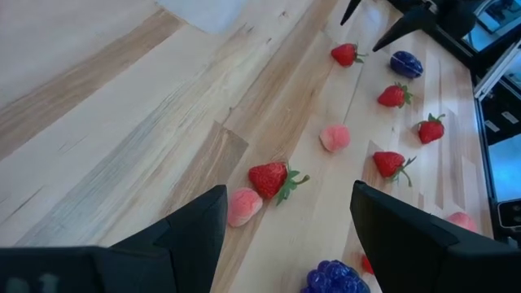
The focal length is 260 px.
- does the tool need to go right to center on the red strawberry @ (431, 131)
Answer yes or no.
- yes
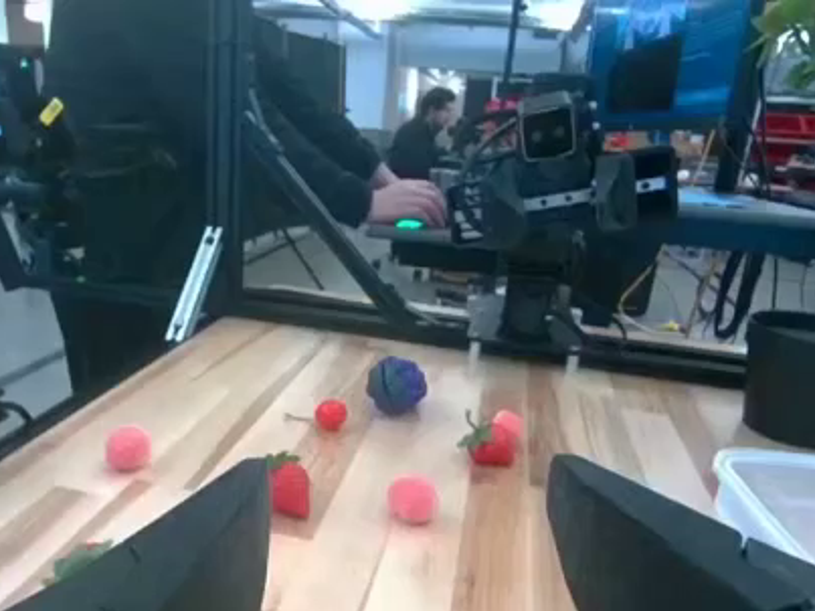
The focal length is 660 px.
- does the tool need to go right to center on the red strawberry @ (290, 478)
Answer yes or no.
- no
